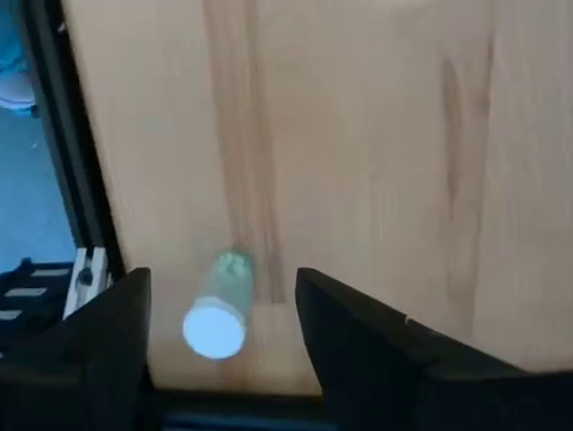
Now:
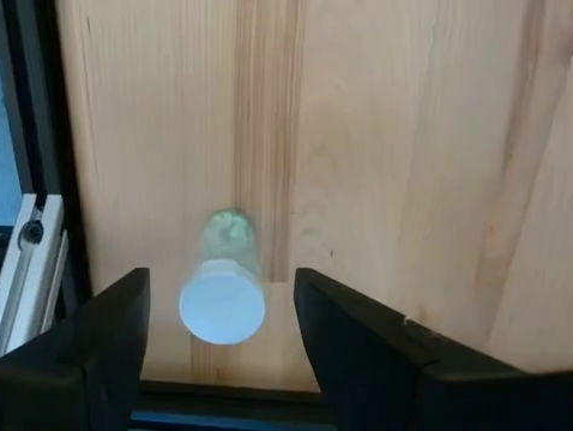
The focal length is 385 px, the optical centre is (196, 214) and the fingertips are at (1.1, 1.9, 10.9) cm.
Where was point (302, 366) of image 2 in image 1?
[309, 373]
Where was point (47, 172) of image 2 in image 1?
[92, 230]
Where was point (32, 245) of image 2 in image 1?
[86, 287]
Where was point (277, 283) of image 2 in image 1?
[277, 304]
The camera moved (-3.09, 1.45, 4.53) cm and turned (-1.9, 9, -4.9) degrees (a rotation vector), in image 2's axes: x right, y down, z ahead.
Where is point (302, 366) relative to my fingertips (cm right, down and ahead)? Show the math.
Same point in image 1: (309, 373)
Lens distortion: small
Without the rotation = (309, 373) rotated by (1.9, -9, 4.9) degrees = (232, 360)
Shift in x = 232 − 302 = -70 px
Pixels from centre = 232 − 196 = 36 px
Depth = (focal length × move right − pixels from centre × move ahead) ÷ shift = (385 × (-3.09) − 36 × 4.53) ÷ (-70) = (-1189.65 − 163.08) ÷ (-70) = -1352.73 ÷ (-70) = 19.3 cm
Right of the camera = (x − centre x) × depth ÷ focal length = (302 − 196) × 19.3 ÷ 385 = 5.3 cm
Down from the camera = (y − centre y) × depth ÷ focal length = (366 − 214) × 19.3 ÷ 385 = 7.6 cm
From the fingertips = (right, down, depth) − fingertips = (5.3, 7.6, 19.3) − (1.1, 1.9, 10.9) = (4.2, 5.7, 8.4) cm
Between the fingers? no
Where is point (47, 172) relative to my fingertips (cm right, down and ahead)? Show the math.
Same point in image 1: (92, 230)
Lens distortion: small
Without the rotation = (92, 230) rotated by (1.9, -9, 4.9) degrees = (23, 206)
Shift in y = 206 − 172 = 34 px
Pixels from centre = 206 − 214 = -8 px
Depth = (focal length × move down − pixels from centre × move ahead) ÷ shift = (385 × 1.45 − (-8) × 4.53) ÷ 34 = (558.25 − (-36.24)) ÷ 34 = 594.49 ÷ 34 = 17.5 cm
Right of the camera = (x − centre x) × depth ÷ focal length = (47 − 196) × 17.5 ÷ 385 = -6.8 cm
Down from the camera = (y − centre y) × depth ÷ focal length = (172 − 214) × 17.5 ÷ 385 = -1.9 cm
From the fingertips = (right, down, depth) − fingertips = (-6.8, -1.9, 17.5) − (1.1, 1.9, 10.9) = (-7.9, -3.8, 6.6) cm
Between the fingers? no
